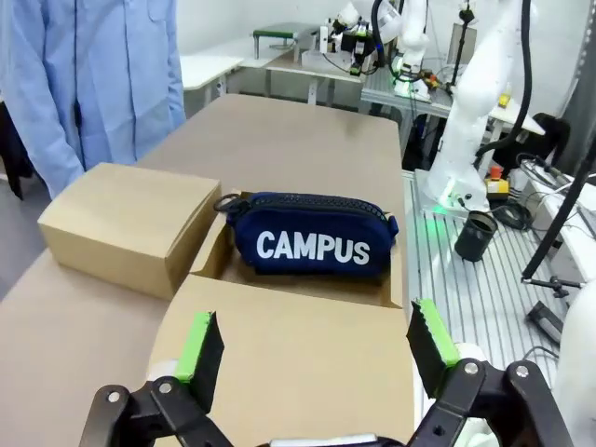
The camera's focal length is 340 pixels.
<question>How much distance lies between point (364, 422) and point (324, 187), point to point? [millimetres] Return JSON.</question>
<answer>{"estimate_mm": 492}</answer>
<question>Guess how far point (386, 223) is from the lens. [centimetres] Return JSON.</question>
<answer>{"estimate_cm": 42.6}</answer>
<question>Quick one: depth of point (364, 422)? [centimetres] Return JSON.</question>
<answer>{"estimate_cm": 24.6}</answer>
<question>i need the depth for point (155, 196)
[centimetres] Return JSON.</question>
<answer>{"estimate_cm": 46.2}</answer>
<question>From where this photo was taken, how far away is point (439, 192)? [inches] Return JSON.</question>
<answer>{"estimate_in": 36.0}</answer>
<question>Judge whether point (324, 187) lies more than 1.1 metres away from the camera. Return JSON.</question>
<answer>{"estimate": false}</answer>
